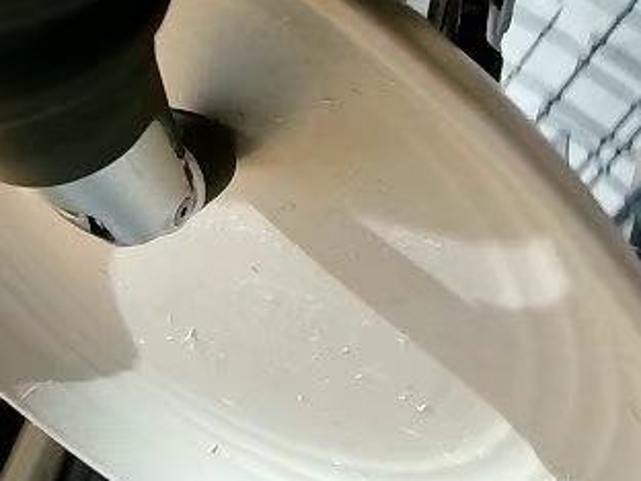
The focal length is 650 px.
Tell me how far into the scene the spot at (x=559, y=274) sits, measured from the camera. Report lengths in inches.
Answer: Roughly 4.3 in.
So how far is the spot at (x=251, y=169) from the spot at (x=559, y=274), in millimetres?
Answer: Roughly 63 mm.
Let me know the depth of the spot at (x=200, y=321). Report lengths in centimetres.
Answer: Roughly 18.2 cm.
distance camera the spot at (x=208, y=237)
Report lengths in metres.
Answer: Roughly 0.158 m.
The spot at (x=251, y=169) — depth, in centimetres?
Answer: Roughly 13.6 cm.
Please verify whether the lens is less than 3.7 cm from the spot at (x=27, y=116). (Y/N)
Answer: N.
